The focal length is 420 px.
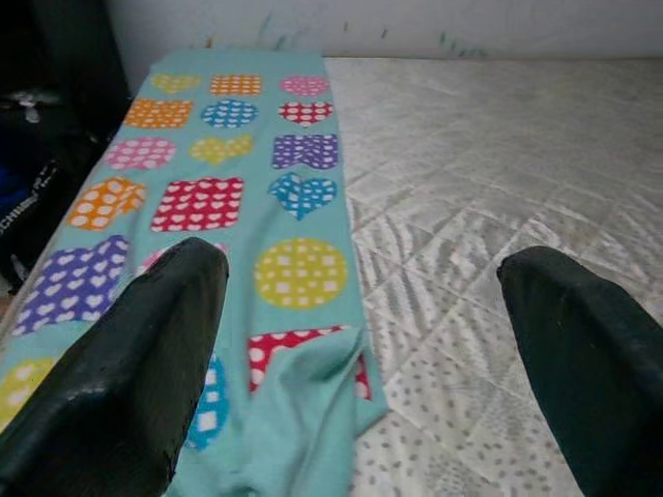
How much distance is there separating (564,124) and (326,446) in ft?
3.168

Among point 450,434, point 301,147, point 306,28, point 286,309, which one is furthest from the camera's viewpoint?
point 306,28

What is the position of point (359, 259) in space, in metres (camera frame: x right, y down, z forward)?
(0.039, 0.023, 0.625)

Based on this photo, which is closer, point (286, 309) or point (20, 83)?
point (286, 309)

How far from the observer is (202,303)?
8.2 centimetres

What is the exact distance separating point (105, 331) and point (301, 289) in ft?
1.663

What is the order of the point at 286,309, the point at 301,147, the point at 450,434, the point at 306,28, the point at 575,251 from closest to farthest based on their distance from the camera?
the point at 450,434 < the point at 286,309 < the point at 575,251 < the point at 301,147 < the point at 306,28

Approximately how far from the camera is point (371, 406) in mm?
442

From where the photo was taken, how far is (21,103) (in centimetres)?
96.4

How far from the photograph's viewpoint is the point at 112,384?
0.177ft

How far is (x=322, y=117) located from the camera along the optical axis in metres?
0.963

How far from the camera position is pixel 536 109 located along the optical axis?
106.6cm

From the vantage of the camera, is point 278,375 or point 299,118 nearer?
point 278,375

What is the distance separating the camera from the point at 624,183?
0.815m

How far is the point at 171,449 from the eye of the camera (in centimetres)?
7.1

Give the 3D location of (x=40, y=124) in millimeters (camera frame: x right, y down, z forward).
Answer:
(-714, -291, 1004)

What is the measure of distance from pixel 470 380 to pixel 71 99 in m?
1.049

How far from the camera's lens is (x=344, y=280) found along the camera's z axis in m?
0.583

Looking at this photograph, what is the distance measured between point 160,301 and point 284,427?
0.348 meters

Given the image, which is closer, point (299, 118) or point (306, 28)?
point (299, 118)

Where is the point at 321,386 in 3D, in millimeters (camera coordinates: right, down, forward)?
(-13, 147, 429)

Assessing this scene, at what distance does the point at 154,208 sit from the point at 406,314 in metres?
0.438

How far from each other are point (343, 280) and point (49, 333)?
0.365m
